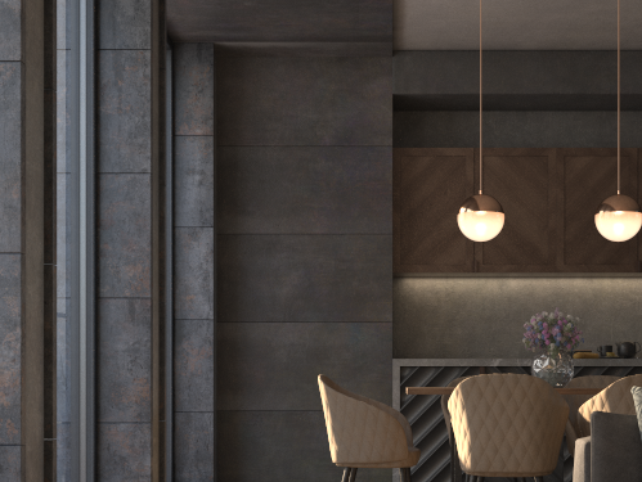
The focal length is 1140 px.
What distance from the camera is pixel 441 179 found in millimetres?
7929

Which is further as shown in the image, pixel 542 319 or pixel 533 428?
pixel 542 319

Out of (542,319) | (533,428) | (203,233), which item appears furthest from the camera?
(203,233)

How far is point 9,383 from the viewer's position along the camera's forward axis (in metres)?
3.60

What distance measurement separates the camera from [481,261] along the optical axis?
309 inches

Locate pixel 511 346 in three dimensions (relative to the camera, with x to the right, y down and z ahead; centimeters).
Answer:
(137, 76, 810)

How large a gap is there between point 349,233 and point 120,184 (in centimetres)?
247

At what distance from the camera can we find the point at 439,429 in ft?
24.6

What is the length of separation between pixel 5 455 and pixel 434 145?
5254 millimetres

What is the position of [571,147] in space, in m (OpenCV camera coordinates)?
(1.81, -0.67, 8.25)

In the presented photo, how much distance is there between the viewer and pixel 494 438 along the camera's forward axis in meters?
4.87

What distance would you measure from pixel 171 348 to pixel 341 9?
236 cm

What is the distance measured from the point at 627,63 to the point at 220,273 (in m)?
3.10

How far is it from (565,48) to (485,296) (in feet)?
5.87

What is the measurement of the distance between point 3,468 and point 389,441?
7.49ft

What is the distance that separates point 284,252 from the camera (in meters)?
7.79

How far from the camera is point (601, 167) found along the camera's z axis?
787 centimetres

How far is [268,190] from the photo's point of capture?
785 cm

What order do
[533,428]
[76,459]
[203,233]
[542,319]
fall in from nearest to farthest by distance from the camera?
1. [533,428]
2. [76,459]
3. [542,319]
4. [203,233]

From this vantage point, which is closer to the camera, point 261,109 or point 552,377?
point 552,377

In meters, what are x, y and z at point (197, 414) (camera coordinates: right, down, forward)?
(-0.80, 1.13, 7.36)

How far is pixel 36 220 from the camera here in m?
3.91

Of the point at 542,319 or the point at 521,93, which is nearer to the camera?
the point at 542,319
